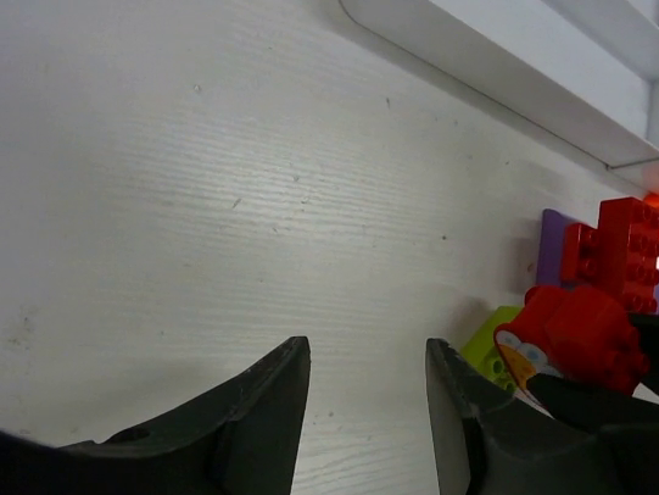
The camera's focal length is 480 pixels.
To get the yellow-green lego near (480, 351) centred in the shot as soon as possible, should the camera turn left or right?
Right

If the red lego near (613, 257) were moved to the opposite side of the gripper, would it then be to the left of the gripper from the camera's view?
Yes

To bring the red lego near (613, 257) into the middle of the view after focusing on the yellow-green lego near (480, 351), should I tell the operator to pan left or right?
Right

